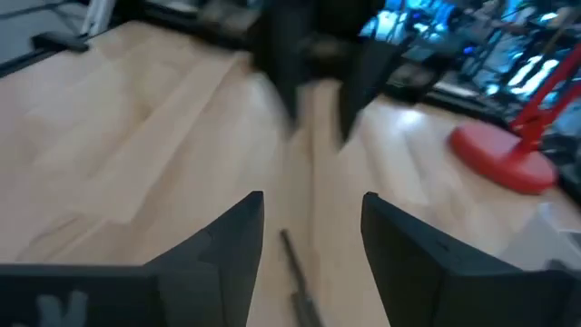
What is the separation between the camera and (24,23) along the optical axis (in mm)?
392

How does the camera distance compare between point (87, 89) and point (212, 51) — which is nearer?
point (87, 89)

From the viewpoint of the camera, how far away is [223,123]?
339 mm

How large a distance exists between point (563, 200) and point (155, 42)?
65.3 centimetres

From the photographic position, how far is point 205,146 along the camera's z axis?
29.9 centimetres

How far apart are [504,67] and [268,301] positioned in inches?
196.67

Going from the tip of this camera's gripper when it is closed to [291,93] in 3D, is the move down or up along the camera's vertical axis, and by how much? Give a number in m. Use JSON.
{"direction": "up", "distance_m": 0.059}

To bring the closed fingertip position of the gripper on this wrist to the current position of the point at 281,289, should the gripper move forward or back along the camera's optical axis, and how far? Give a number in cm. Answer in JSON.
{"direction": "forward", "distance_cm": 9.3}

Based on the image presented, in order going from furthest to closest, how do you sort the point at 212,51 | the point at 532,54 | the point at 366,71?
the point at 532,54
the point at 212,51
the point at 366,71

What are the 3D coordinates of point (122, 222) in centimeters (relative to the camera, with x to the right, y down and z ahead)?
(-11.9, 4.1, 20.9)

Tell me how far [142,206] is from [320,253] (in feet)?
0.466

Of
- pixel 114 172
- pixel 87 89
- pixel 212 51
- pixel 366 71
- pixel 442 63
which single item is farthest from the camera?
pixel 212 51

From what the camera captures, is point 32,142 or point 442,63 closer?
point 442,63

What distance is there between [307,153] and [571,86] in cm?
35.4

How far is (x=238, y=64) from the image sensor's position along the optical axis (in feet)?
1.587

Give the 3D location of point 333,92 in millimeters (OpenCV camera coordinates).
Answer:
(77, -123, 497)

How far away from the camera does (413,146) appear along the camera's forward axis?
420 millimetres

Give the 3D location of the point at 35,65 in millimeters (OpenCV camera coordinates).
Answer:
(-285, -112, 330)

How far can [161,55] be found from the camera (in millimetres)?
433

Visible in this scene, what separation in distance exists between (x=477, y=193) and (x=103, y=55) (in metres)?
0.517

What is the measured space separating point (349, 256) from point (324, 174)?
0.099 meters

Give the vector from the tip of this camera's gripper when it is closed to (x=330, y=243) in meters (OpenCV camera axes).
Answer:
(0.025, 0.047, 0.135)

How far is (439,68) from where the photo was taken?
215 mm

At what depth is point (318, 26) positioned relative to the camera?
198 millimetres

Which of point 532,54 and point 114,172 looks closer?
point 114,172

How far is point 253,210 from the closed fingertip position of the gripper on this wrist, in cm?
3.0

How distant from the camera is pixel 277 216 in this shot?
25.1cm
